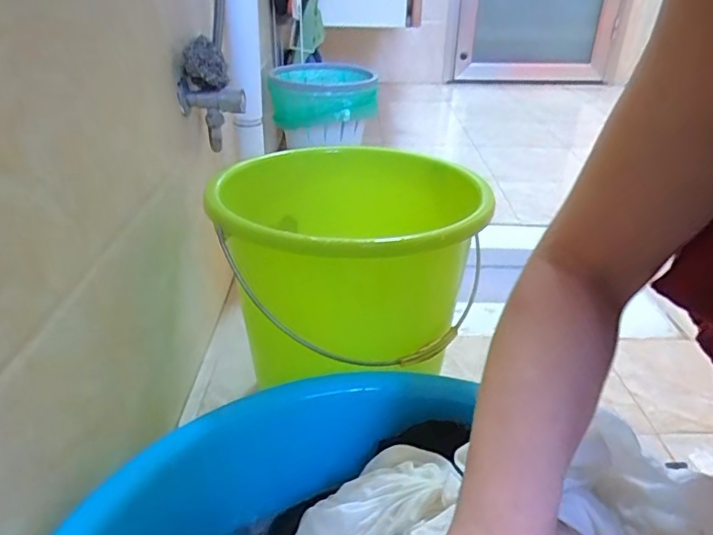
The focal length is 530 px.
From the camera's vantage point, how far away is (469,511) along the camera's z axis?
10.96 inches

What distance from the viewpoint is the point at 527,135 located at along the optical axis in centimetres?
181.3

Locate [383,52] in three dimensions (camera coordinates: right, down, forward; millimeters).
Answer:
(104, -829, 2060)

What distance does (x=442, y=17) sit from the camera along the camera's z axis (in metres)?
2.331

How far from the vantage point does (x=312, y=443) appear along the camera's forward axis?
50.9cm

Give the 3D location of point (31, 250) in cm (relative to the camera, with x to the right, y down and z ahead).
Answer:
(-23.0, -1.2, 37.6)

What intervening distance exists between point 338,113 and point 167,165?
626 millimetres

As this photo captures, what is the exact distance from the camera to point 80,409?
44.5 centimetres

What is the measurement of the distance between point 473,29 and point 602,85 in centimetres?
62.7

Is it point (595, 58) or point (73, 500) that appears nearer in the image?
point (73, 500)

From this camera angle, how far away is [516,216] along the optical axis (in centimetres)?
127.6

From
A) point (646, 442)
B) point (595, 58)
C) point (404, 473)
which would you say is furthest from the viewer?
point (595, 58)

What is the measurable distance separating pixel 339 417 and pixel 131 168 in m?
0.326

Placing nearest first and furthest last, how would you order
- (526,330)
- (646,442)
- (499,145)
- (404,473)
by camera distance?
(526,330) < (404,473) < (646,442) < (499,145)

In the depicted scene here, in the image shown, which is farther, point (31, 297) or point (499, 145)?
point (499, 145)

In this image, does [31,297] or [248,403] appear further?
[248,403]

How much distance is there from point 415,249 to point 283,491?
260mm

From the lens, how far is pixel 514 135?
181.1cm

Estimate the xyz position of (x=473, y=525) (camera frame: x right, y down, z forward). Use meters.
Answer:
(0.059, 0.131, 0.270)

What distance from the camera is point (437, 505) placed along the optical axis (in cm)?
38.0

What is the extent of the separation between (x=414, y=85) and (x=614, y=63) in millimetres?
874

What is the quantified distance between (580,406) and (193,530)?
33.0 cm

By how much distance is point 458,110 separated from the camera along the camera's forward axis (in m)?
2.428
